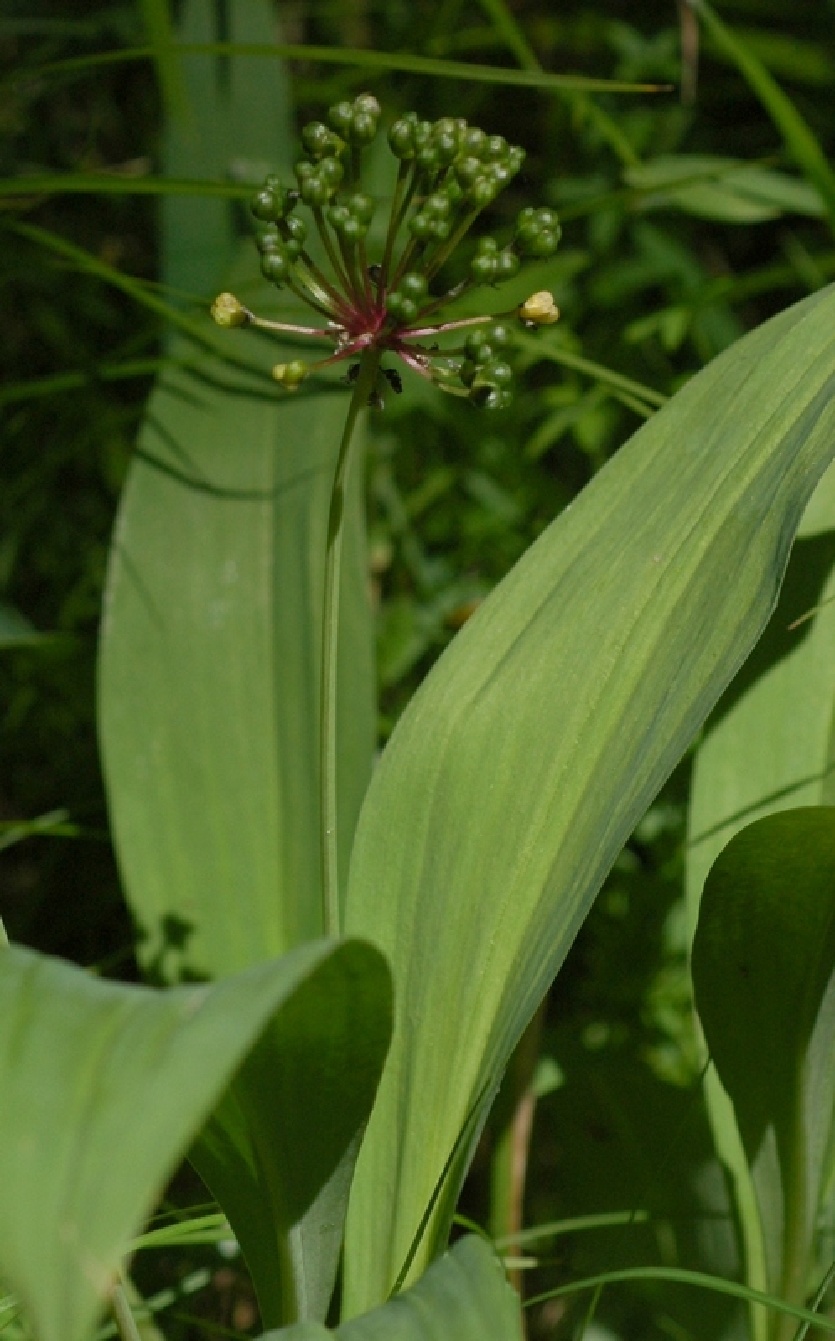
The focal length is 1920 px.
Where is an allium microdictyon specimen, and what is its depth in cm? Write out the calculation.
Position in the image: (406, 255)
Edge pixels: (269, 178), (534, 326)
Size in pixels = sqrt((534 - 269)^2 + (326 - 178)^2) = 304 px
True size ≈ 3.9 cm
Depth = focal length * true size / size in pixels = 1920 * 3.9 / 304 = 24.6 cm
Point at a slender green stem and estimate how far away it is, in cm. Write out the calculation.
Position in the image: (334, 639)
Edge pixels: (324, 926), (364, 352)
Size in pixels = sqrt((364 - 324)^2 + (926 - 352)^2) = 575 px
True size ≈ 7.2 cm
Depth = focal length * true size / size in pixels = 1920 * 7.2 / 575 = 24.0 cm
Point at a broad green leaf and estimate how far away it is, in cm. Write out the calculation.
Position in the image: (230, 671)
Edge pixels: (215, 973), (245, 339)
Size in pixels = sqrt((245 - 215)^2 + (973 - 339)^2) = 635 px
True size ≈ 11.0 cm
Depth = focal length * true size / size in pixels = 1920 * 11.0 / 635 = 33.3 cm
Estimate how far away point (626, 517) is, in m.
0.26
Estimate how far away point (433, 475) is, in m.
0.45
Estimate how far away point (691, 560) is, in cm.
24.8
